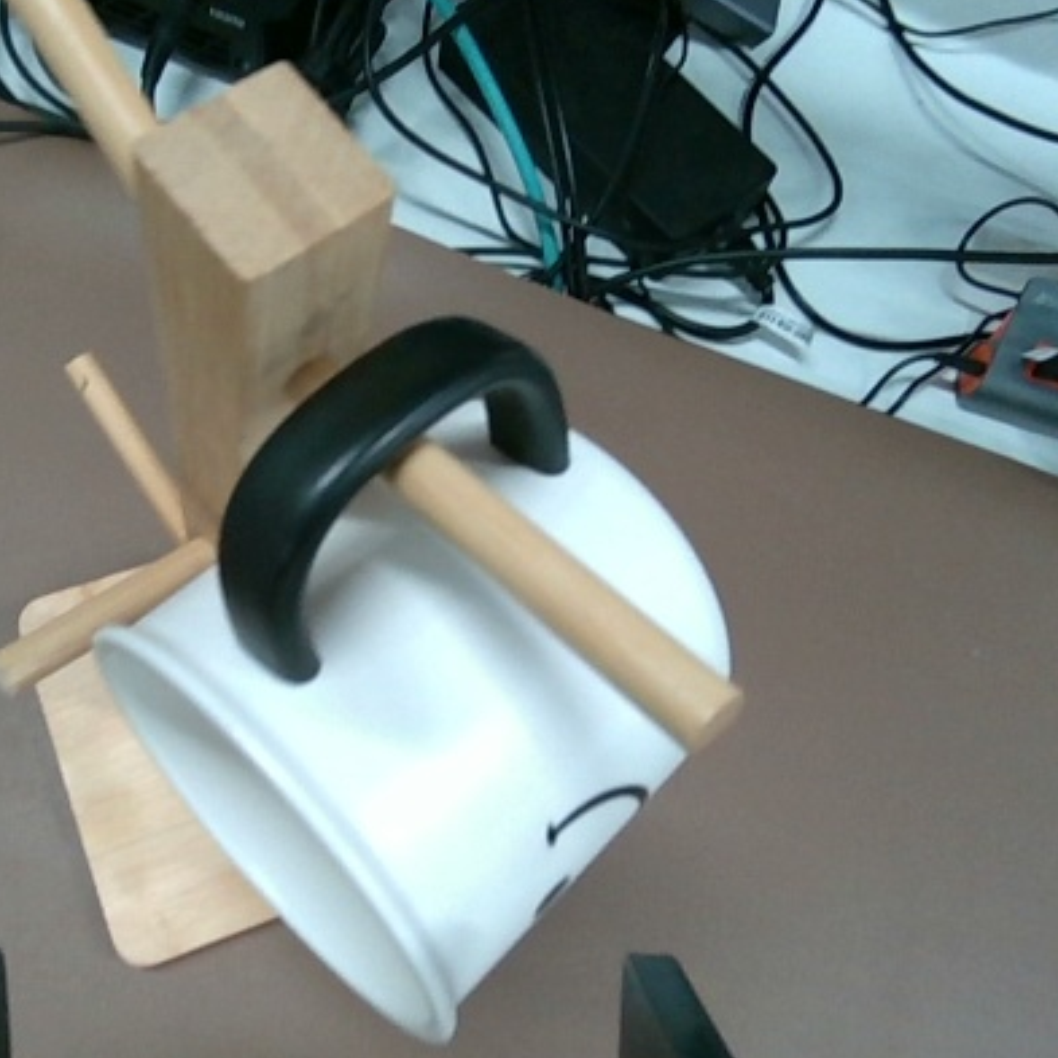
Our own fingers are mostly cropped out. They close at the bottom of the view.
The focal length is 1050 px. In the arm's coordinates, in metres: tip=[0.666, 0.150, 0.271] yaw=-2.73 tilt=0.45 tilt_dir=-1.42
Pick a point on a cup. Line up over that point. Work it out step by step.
Cup: pixel (415, 795)
Where the gripper would land: (277, 1003)
Gap right in the picture ≈ 0.014 m
Gap up in the picture ≈ 0.031 m
Picture right, in the arm's axes = (cos(yaw), sin(yaw)) = (cos(-2.73), sin(-2.73)) = (-0.916, -0.400)
Picture up, in the arm's axes = (-sin(yaw), cos(yaw)) = (0.400, -0.916)
Move = gap right * picture right + gap up * picture up = 0.014 * (-0.916, -0.400) + 0.031 * (0.400, -0.916) = (0.000, -0.034) m
Goal = tip + move = (0.666, 0.150) + (0.000, -0.034) = (0.666, 0.116) m
Distance to move = sqrt(0.000^2 + (-0.034)^2) = 0.034 m
Lined up to begin with (within 0.02 m)? 0.034 >= 0.02, so no
